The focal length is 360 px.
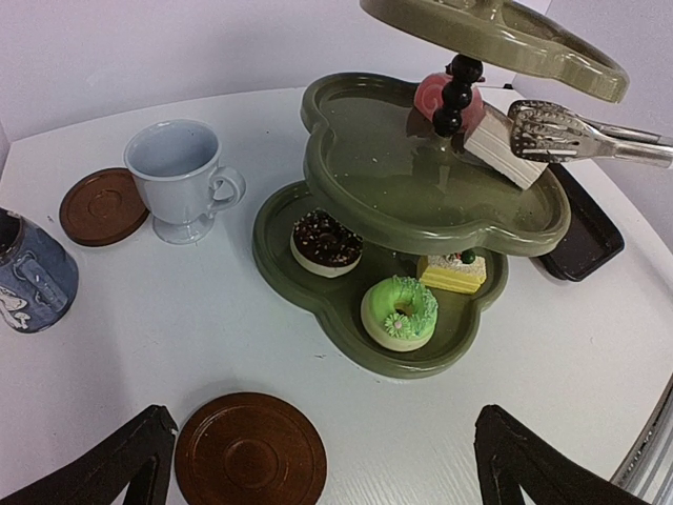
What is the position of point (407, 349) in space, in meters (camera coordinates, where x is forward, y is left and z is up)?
(0.286, -0.069, -0.086)

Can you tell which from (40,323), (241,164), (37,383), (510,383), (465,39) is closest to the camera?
(465,39)

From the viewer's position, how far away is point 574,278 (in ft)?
1.238

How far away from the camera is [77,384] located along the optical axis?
0.752ft

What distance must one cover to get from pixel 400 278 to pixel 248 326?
13.7 cm

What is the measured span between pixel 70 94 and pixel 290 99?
34.8 centimetres

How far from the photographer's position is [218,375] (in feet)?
0.867

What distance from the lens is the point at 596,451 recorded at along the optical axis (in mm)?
258

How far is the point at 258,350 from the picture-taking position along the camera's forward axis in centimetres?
28.4

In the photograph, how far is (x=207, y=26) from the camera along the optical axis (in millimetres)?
437

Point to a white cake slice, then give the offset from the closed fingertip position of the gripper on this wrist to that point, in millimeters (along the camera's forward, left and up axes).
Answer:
[493,142], offset (151, -129, 132)

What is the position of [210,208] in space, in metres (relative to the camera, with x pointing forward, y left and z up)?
(0.321, 0.106, 0.035)

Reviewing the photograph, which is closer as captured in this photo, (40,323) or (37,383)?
(37,383)

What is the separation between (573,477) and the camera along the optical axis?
2.02 inches

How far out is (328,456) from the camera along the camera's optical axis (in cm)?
23.9

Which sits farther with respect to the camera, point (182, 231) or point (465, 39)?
point (182, 231)

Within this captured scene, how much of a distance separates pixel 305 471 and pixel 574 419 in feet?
0.924

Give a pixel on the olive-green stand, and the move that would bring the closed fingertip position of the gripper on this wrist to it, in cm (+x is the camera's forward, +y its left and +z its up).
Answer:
[368,158], offset (15.9, -3.1, 11.6)

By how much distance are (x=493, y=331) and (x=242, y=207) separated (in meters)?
0.296
